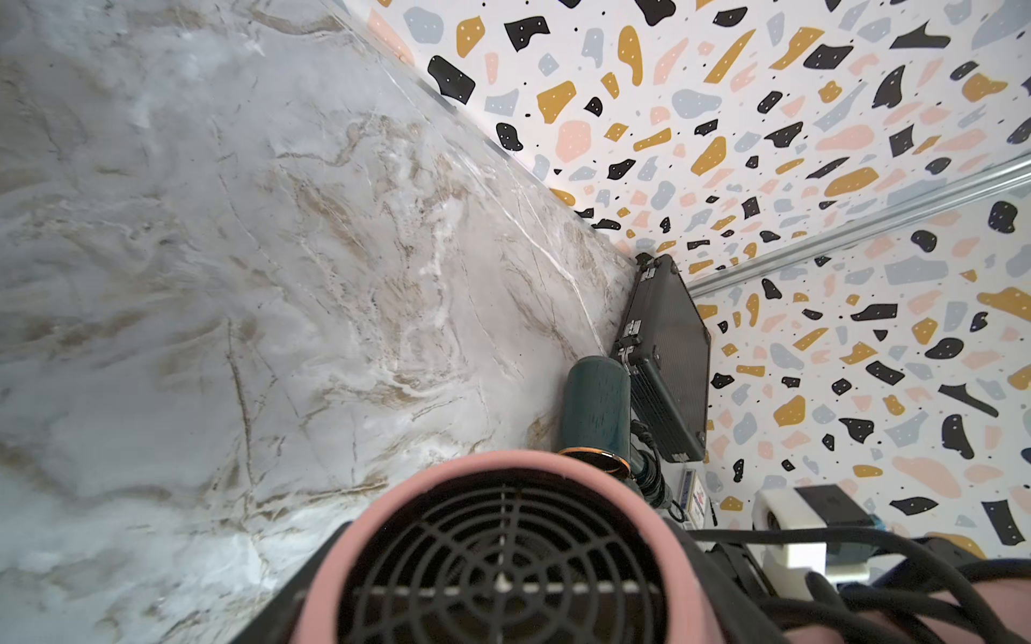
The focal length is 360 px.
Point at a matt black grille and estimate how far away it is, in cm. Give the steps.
Pixel: (510, 557)
Edges: (361, 555), (651, 557)
Apparent size = √((651 − 361)² + (557 − 555)²) = 290 px
True size ≈ 5.9 cm
Distance from the camera = focal length × true size / apparent size = 360 × 5.9 / 290 = 7.3 cm
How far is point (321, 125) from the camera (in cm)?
28.4
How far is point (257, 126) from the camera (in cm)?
24.9
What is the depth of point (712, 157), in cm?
51.2
